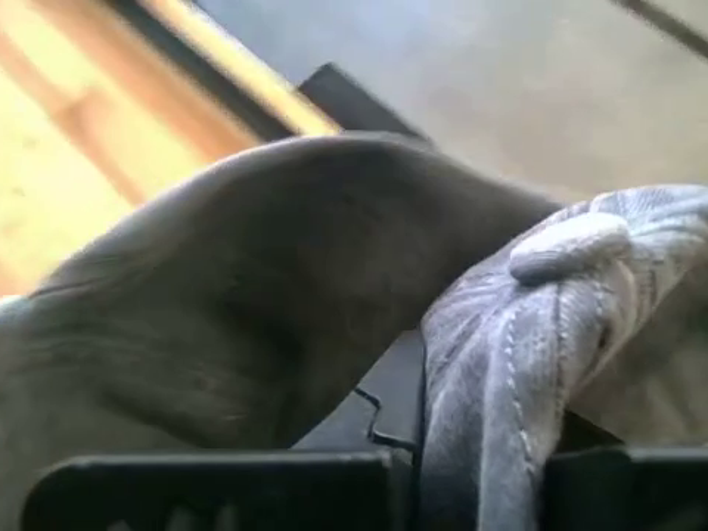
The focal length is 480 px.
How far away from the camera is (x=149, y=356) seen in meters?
0.140

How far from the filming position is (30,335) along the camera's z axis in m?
0.126

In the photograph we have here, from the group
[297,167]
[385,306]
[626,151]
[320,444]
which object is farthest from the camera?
[626,151]

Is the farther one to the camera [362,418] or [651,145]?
[651,145]

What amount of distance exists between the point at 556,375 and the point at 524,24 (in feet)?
5.316

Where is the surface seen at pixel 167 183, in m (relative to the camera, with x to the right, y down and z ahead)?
(-0.135, -0.060, 0.357)

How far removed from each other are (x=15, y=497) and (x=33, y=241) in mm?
275

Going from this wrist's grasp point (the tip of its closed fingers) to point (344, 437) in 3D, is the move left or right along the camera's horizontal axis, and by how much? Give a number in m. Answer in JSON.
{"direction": "left", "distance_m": 0.020}

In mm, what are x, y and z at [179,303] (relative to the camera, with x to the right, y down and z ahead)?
(-49, 11, 138)

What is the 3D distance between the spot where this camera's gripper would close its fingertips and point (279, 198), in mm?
57

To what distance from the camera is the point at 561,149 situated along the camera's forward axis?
4.219 ft

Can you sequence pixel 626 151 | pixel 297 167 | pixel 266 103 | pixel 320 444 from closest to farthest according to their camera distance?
pixel 320 444, pixel 297 167, pixel 266 103, pixel 626 151

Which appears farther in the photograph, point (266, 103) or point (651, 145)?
point (651, 145)

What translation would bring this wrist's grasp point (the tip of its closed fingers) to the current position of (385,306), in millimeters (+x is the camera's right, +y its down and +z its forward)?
(-9, -7, 38)

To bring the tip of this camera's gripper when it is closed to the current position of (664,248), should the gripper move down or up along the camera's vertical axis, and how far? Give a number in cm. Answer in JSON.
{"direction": "up", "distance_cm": 2.2}

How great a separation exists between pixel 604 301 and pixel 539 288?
0.037ft

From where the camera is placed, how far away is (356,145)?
123 millimetres

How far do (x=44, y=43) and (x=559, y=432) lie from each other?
19.35 inches

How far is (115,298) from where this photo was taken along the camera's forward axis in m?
0.129

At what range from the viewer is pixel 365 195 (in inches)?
5.15

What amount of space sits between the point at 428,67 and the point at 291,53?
0.404 meters

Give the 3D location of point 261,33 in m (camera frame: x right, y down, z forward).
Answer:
(-0.272, -0.692, 1.442)

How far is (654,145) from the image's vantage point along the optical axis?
1.284 m

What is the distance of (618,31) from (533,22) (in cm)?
26.3

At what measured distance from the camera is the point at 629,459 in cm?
3.4

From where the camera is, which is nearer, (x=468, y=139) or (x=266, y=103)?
(x=266, y=103)

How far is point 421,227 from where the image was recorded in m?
0.133
